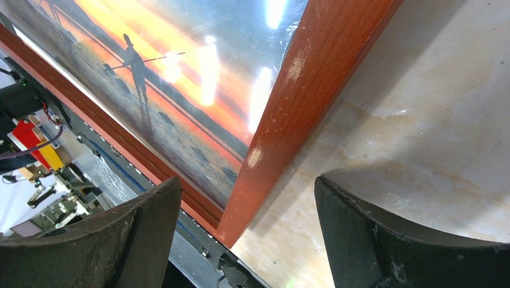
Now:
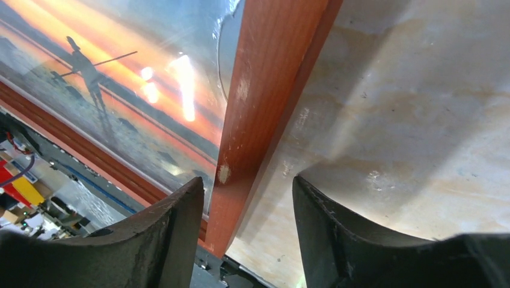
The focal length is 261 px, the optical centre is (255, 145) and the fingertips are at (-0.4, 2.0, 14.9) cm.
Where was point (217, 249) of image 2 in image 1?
[228, 238]
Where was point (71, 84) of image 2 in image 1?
[120, 76]
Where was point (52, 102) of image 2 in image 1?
[98, 91]
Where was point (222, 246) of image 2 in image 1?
[234, 236]
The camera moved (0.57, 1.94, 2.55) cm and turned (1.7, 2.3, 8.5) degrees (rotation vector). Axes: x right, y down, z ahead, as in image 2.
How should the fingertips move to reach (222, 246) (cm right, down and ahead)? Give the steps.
Same point in image 1: (234, 236)
Lens distortion: too large to triangulate
Estimated depth ≈ 22.6 cm
Right of the camera = (x − centre x) × depth / focal length = (222 − 255) × 22.6 / 261 = -2.9 cm
Down from the camera = (y − centre y) × depth / focal length = (246 − 145) × 22.6 / 261 = 8.7 cm
Offset = (right, down, depth) − fingertips = (-2.9, 8.7, 22.6) − (-0.4, 2.0, 14.9) = (-2.5, 6.7, 7.7) cm
Is that point where the fingertips would close? no
